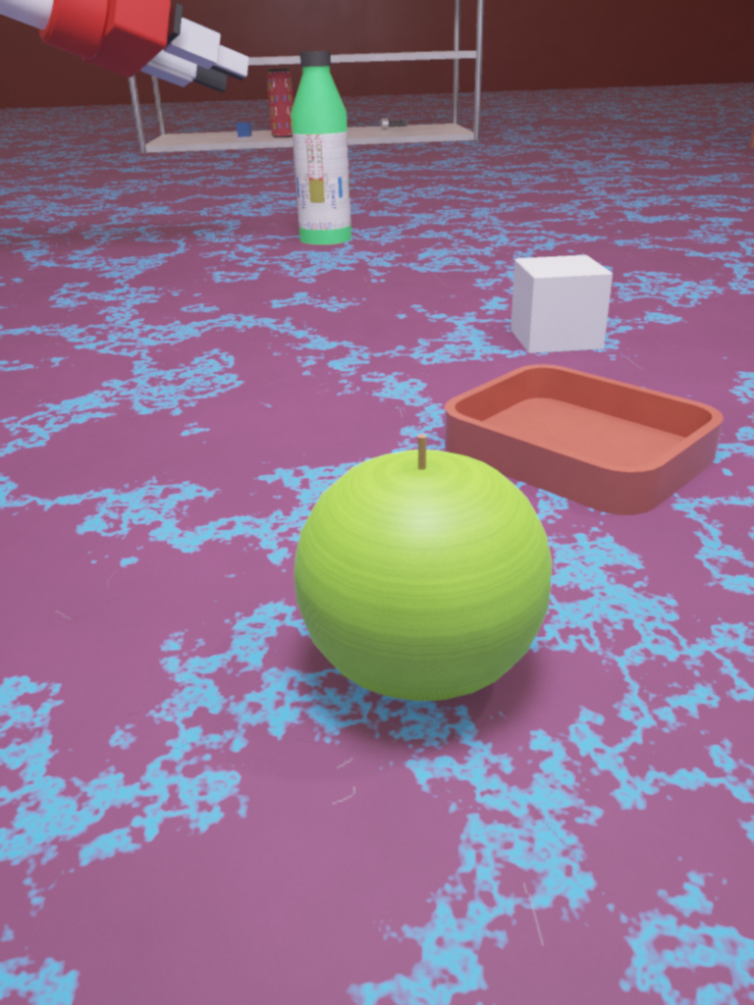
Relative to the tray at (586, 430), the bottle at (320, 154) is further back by 38cm.
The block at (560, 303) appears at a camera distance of 51cm.
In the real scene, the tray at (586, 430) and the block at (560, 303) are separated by 13cm, point to point.
